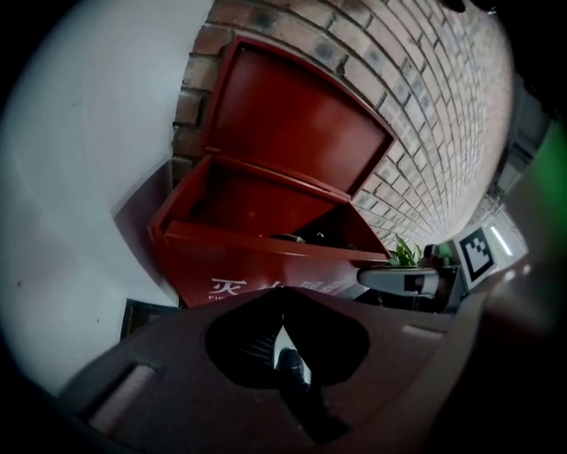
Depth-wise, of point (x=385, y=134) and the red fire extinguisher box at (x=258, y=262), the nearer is the red fire extinguisher box at (x=258, y=262).
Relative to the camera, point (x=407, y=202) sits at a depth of 49 cm.
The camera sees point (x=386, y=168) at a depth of 33 cm.
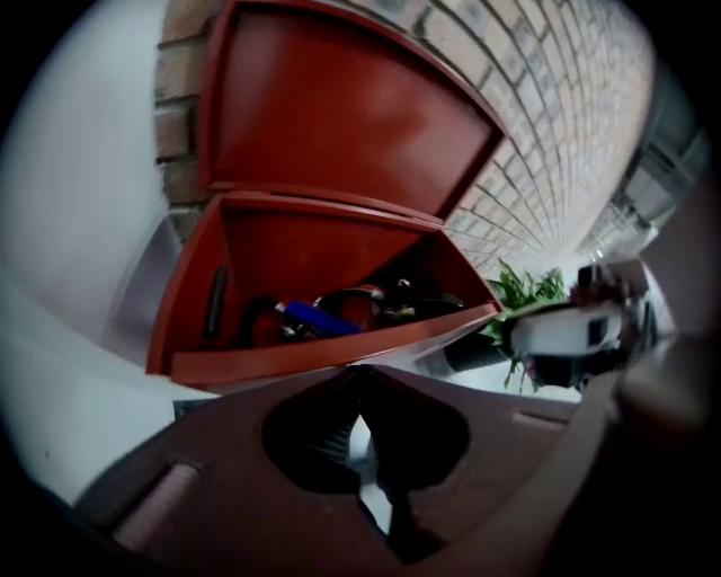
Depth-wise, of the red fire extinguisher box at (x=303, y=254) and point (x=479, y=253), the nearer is the red fire extinguisher box at (x=303, y=254).
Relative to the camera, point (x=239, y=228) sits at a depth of 18 cm.
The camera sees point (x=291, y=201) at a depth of 17 cm.
